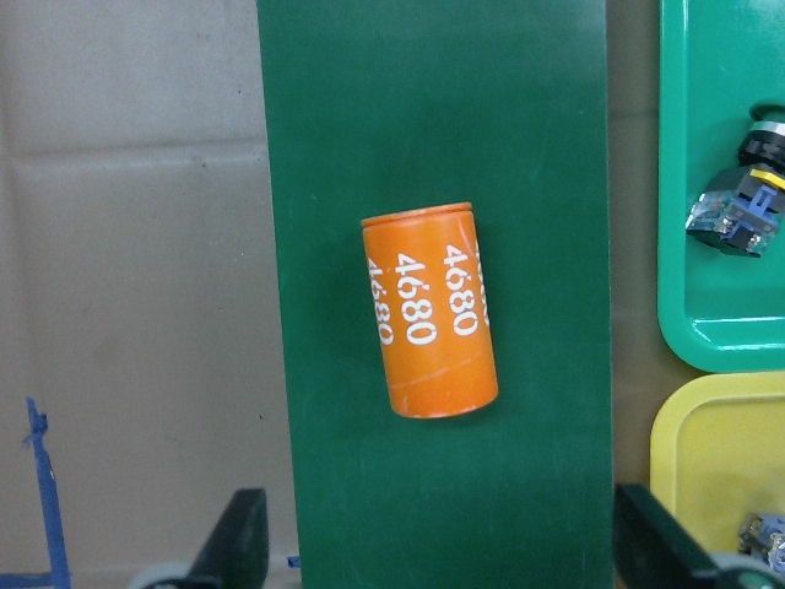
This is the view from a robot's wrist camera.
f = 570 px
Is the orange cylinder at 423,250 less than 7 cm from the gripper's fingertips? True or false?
False.
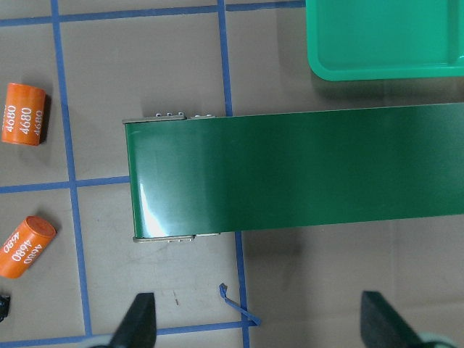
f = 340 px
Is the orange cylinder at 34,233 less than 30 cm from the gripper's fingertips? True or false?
False.
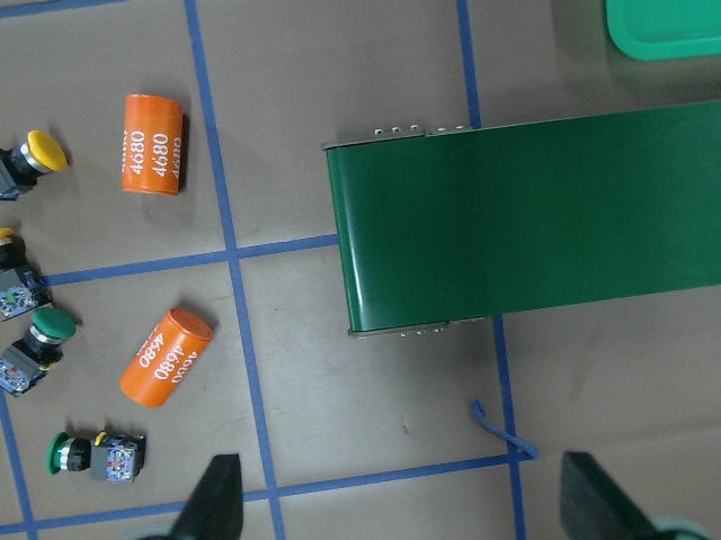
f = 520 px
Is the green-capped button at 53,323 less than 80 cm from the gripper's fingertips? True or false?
True.
